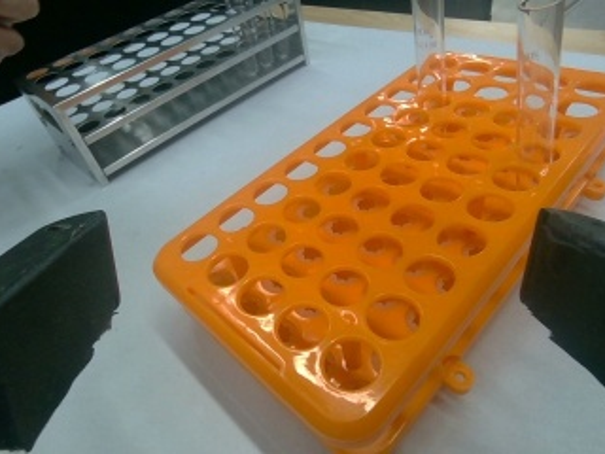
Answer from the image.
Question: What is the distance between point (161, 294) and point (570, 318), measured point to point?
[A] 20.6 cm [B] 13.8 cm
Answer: [A] 20.6 cm

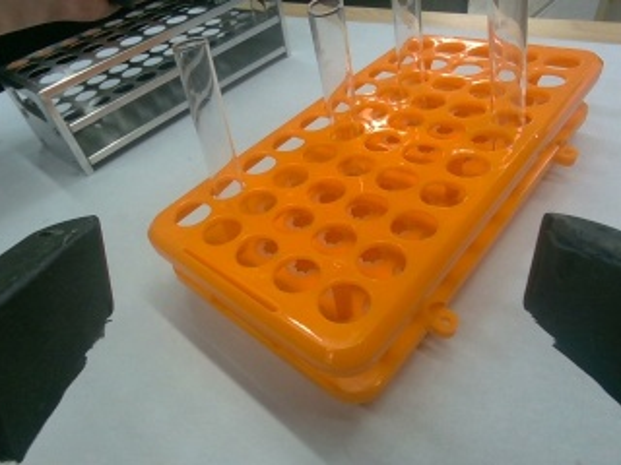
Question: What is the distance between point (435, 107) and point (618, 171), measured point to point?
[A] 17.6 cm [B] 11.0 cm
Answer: [B] 11.0 cm

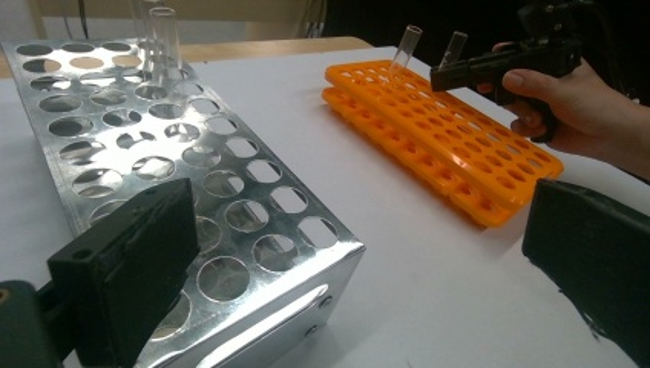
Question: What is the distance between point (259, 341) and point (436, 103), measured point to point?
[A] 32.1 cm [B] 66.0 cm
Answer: [A] 32.1 cm

